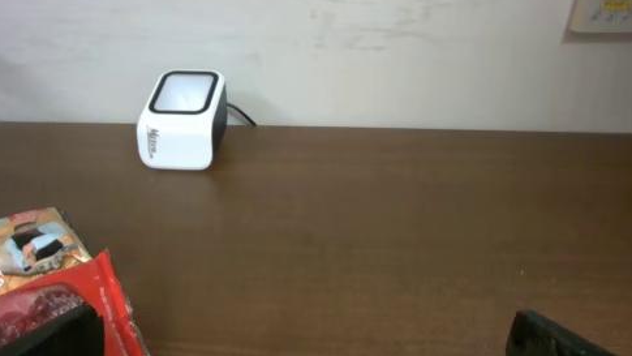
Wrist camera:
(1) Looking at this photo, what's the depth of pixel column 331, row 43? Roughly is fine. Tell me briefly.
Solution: Close to 23 inches.
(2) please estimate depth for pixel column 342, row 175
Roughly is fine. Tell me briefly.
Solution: Somewhere near 20 inches.
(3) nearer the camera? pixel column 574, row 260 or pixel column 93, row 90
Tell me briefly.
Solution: Pretty sure it's pixel column 574, row 260.
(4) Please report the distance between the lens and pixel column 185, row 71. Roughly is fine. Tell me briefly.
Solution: I'd estimate 22 inches.
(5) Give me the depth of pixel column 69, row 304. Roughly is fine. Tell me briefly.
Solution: The depth is 11 inches.
